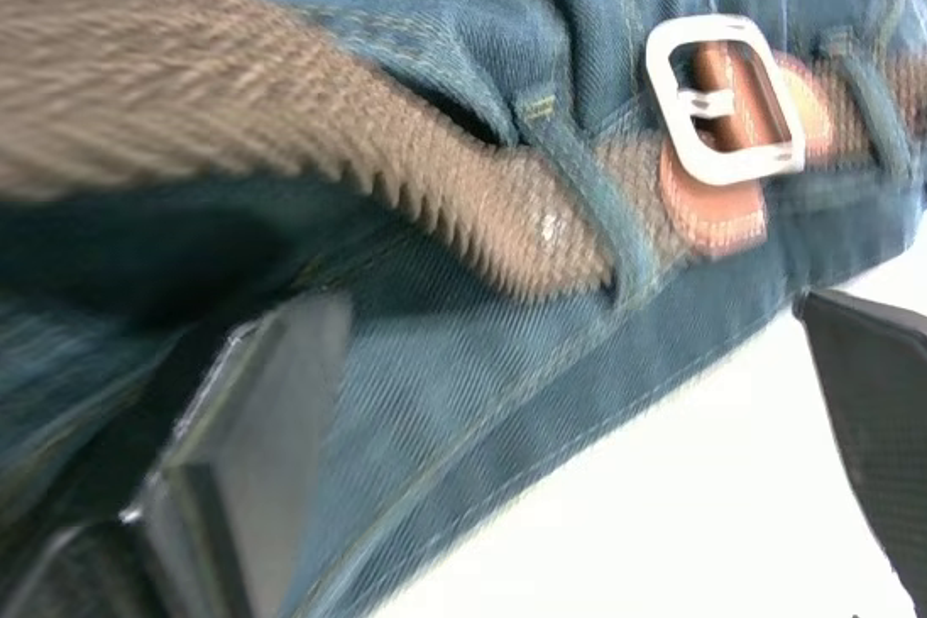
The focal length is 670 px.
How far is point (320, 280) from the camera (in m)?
0.103
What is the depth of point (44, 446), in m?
0.077
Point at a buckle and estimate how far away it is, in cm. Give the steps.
Location: (716, 168)
Opposite edges: (692, 18), (754, 179)
Size in the image = √((754 - 692)² + (179 - 18)²) = 173 px
True size ≈ 4.1 cm
Depth = focal length × true size / size in the image = 670 × 4.1 / 173 = 15.9 cm
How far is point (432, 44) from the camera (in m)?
0.114
